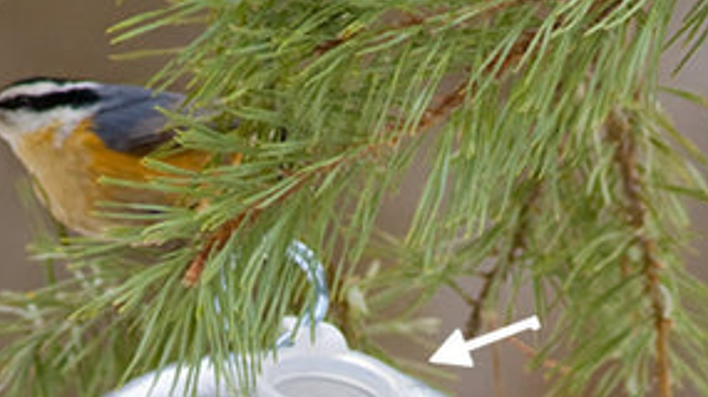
The camera is separated from the metal hook by 694 mm.
The image puts the red-breasted nuthatch at (85, 140) at a depth of 819 mm.
Pixel (249, 3) is at a depth of 680 mm.
Pixel (28, 110) lies at roughly 845 mm from the camera.
